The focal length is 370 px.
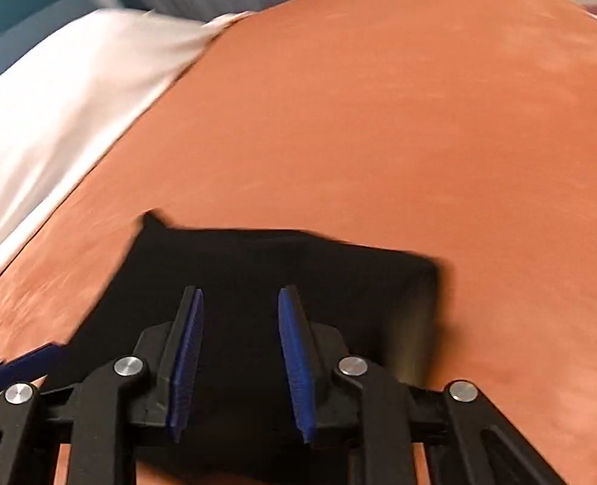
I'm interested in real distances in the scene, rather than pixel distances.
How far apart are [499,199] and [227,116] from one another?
0.545m

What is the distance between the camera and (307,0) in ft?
4.214

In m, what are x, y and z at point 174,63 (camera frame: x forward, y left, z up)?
(1.152, 0.430, 0.636)

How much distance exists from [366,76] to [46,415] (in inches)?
24.95

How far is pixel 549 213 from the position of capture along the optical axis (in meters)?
0.276

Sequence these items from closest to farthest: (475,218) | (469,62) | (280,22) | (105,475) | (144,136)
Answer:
(105,475), (475,218), (469,62), (144,136), (280,22)

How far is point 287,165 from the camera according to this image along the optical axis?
0.484 metres

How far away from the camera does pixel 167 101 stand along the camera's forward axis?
972 mm

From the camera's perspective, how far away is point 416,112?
0.451 m

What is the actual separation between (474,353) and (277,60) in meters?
0.812

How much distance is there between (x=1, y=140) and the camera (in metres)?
0.742

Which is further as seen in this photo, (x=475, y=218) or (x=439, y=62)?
(x=439, y=62)

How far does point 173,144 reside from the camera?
2.316 feet

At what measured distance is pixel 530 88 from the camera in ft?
1.262

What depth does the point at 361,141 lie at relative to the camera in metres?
0.456

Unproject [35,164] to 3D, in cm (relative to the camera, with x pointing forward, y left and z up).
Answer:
(78.8, 69.7, 19.6)

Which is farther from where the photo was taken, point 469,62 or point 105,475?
point 469,62

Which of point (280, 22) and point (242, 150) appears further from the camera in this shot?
point (280, 22)

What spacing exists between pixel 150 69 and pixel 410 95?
3.084 feet

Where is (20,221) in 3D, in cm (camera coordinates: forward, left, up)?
(76.0, 71.4, 3.6)

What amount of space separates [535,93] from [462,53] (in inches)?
7.27

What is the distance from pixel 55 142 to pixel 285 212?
0.790m

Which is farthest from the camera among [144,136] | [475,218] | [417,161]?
[144,136]
